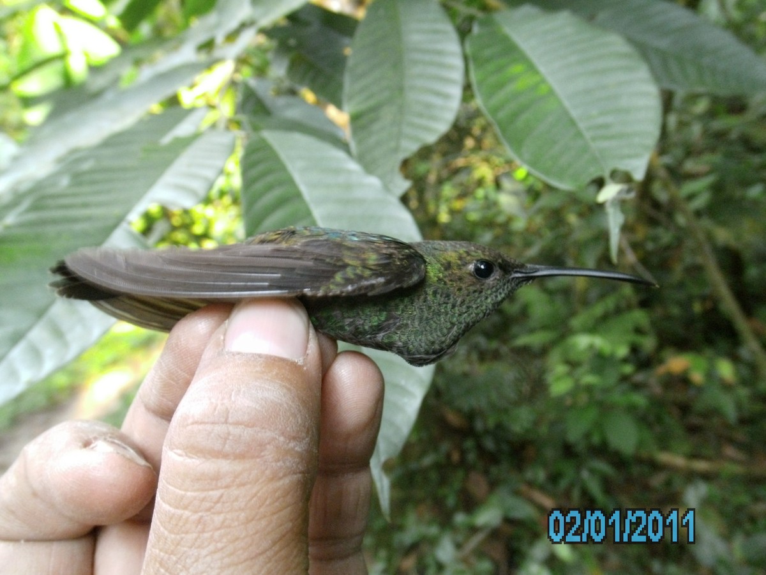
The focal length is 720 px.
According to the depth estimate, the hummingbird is 6 in from the camera.
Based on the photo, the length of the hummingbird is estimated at 5 in.
